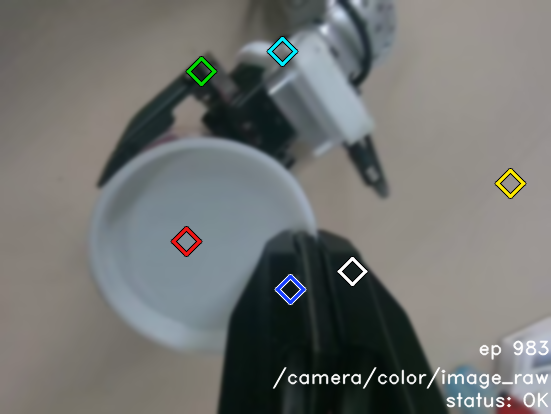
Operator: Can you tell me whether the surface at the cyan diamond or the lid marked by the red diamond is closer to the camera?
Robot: Pretty sure it's the lid marked by the red diamond.
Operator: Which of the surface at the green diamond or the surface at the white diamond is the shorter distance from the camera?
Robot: The surface at the white diamond.
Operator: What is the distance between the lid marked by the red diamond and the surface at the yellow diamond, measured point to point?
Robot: It comes to 398 millimeters.
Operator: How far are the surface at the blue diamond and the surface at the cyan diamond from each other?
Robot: Looks like 123 millimeters.
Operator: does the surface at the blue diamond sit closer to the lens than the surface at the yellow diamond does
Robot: yes
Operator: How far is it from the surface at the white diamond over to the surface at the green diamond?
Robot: About 124 millimeters.
